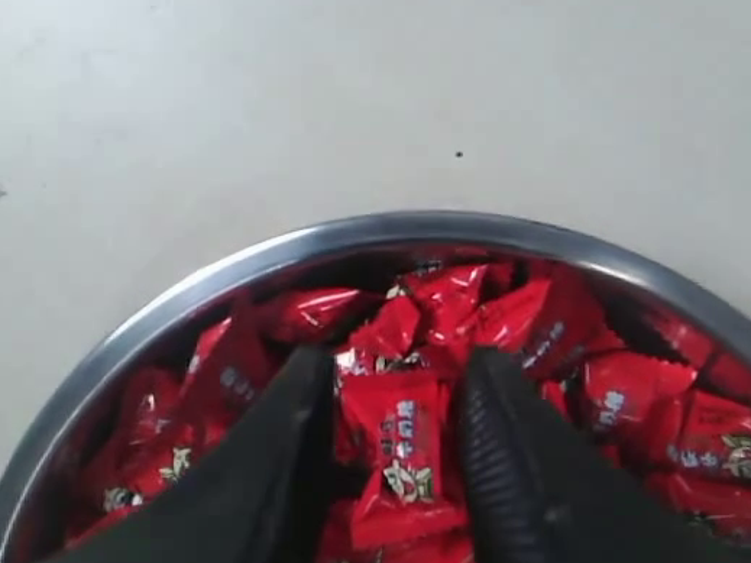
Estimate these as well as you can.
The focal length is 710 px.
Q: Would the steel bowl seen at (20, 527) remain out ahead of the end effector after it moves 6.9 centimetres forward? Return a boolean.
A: false
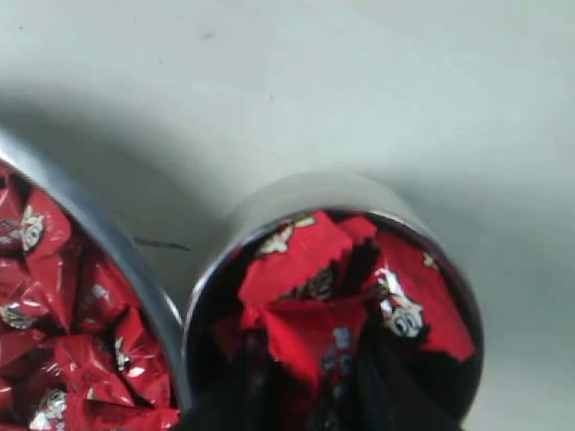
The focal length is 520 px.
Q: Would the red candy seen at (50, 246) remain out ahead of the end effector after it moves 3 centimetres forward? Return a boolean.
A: true
